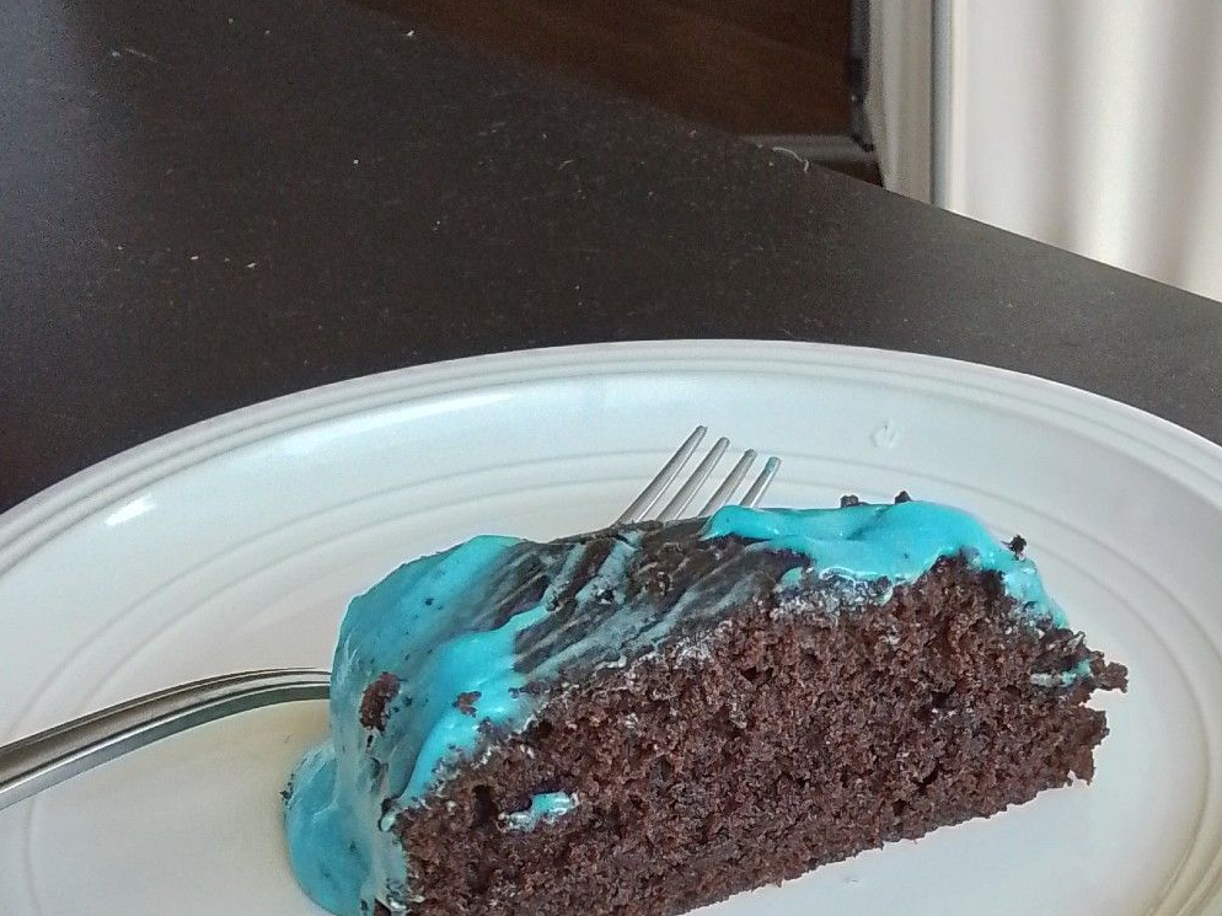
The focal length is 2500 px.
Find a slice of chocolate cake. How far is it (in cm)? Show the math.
Location: (669, 719)
Endpoints: (285, 808), (1067, 631)
Span in the image = sqrt((1067 - 285)^2 + (808 - 631)^2) = 802 px
Physical span: about 12.3 cm
Depth = focal length * physical span / span in the image = 2500 * 12.3 / 802 = 38.3 cm
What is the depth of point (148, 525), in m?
0.440
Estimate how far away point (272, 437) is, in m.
0.453
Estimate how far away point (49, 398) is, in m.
0.514
